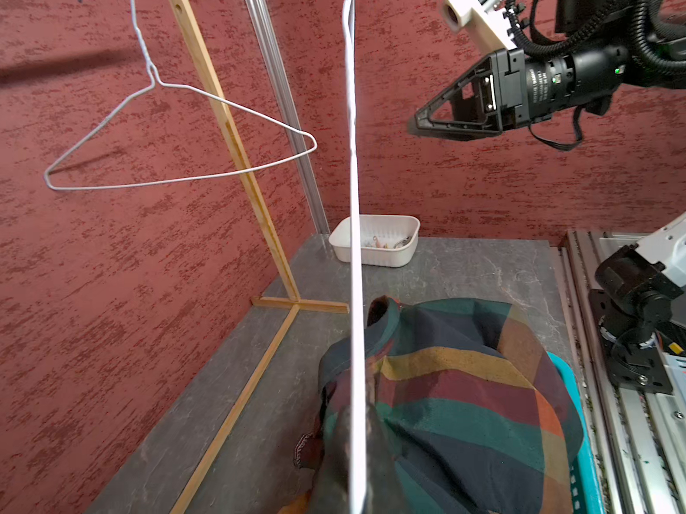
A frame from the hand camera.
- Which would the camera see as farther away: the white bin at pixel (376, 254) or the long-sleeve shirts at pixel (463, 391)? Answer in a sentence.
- Between the long-sleeve shirts at pixel (463, 391) and the white bin at pixel (376, 254), the one that lies farther from the camera is the white bin.
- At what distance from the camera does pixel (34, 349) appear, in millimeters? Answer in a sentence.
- Pixel (34, 349) lies at roughly 431 mm from the camera.
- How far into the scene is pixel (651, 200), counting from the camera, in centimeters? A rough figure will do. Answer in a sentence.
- From the lens, pixel (651, 200) is about 62 cm away.
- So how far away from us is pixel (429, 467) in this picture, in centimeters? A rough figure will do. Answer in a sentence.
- Along the camera's viewing axis, pixel (429, 467) is 23 cm out.
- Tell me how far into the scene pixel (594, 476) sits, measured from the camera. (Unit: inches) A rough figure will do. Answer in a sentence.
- In this image, the depth of pixel (594, 476) is roughly 11 in.
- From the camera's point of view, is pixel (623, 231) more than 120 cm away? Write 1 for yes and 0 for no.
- 0
